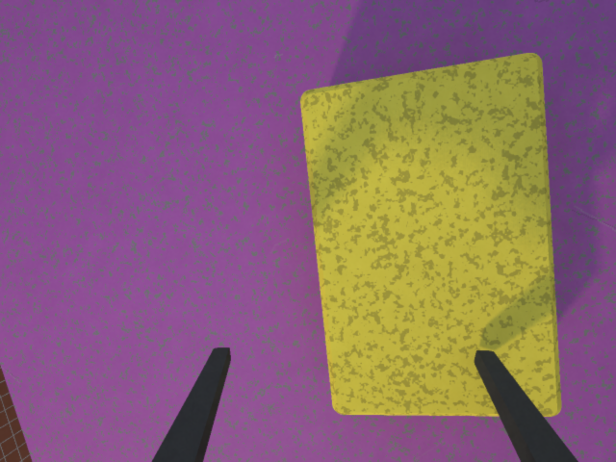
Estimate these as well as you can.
How much more distant than the point at <488, 183> is the point at <286, 90>? A rough figure will do.
Answer:
0.04 m.
Tell me whether the sponge seen at <434, 237> is closer to the camera than the point at <114, 150>.
Answer:
Yes.
Is it the point at <250, 177> or the point at <500, 315> that's closer to the camera?
Answer:
The point at <500, 315>.
I'd like to know the distance between the sponge seen at <434, 237> and the point at <114, 150>. A rough figure will do.
Answer:
0.15 m.
the depth at the point at <474, 170>? A rough figure will do.
Answer:
0.12 m.
